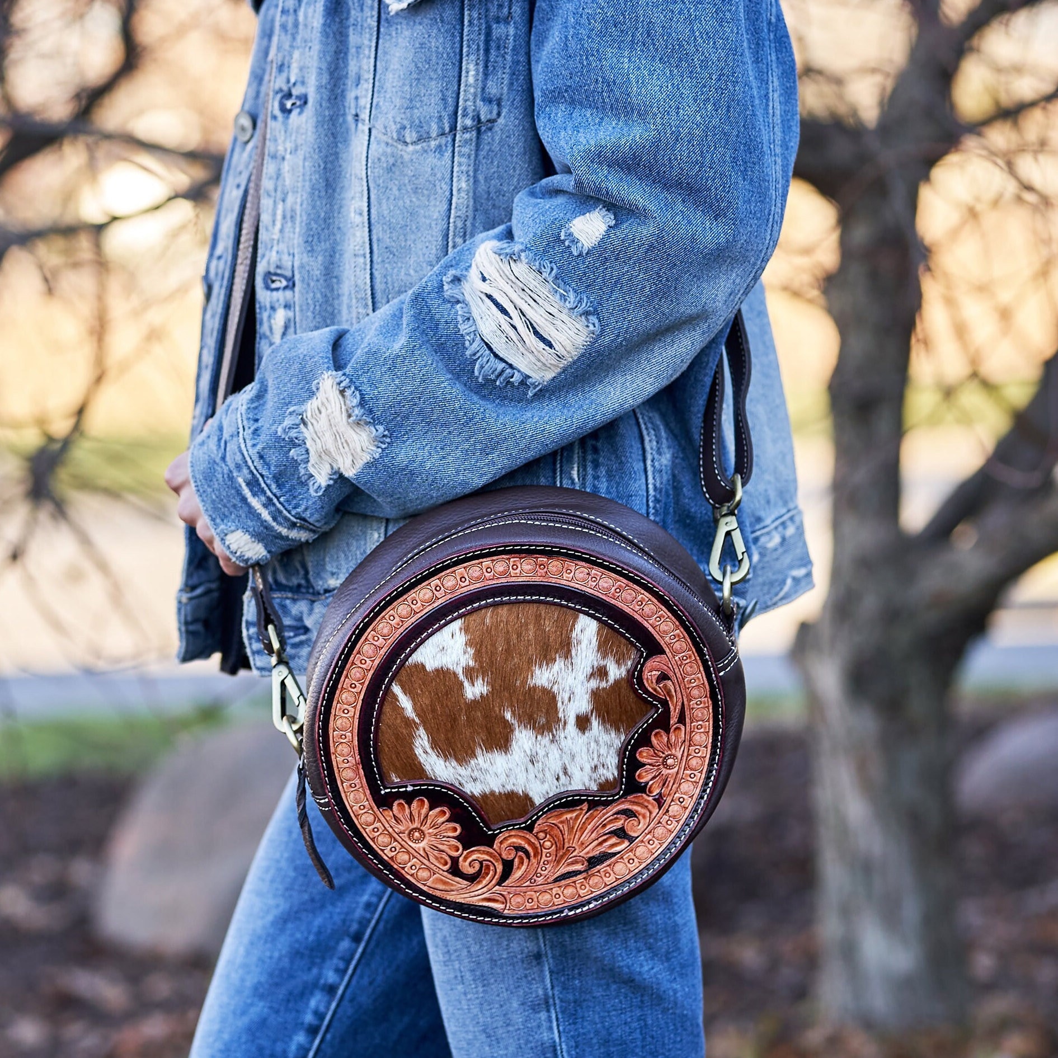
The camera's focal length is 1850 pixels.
Edge to edge, how wide is the leather shoulder strap? I need it in centimeters. Roughly is fine. Just the number.
Answer: 2
Edge to edge, how wide is the round leather purse? I need it in centimeters. Roughly is fine. Just the number.
Answer: 20
From the image, estimate how long the brass swivel clip seen at (737,543) really is. I need it in centimeters. Roughly is fine. Just the number.
Answer: 7
The leather shoulder strap seen at (715,421) to the brass swivel clip seen at (737,543), how far? I need it in centimeters. Roughly is fine. Just the number.
Answer: 6
between the rock seen at (191,841) and the round leather purse which is further from camera
Answer: rock
